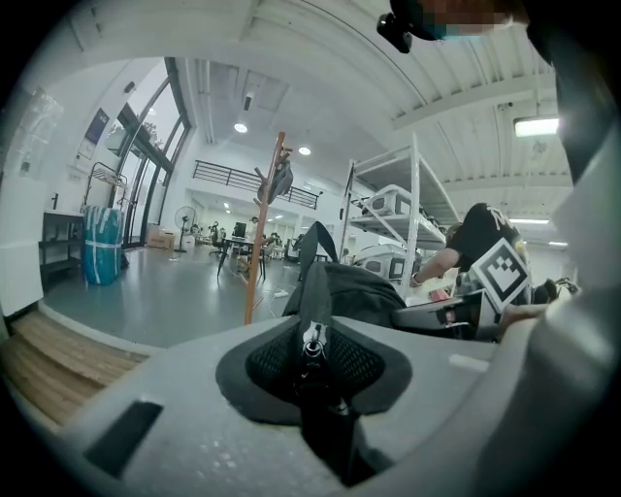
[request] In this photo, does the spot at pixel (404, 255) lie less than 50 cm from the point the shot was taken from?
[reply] no
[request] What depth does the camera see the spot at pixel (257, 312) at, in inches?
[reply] 64
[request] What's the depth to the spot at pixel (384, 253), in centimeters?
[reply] 91
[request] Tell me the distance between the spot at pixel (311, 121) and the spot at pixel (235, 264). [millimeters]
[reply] 5004
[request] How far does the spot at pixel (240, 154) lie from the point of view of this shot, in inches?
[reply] 207
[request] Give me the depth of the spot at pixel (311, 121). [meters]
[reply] 3.90
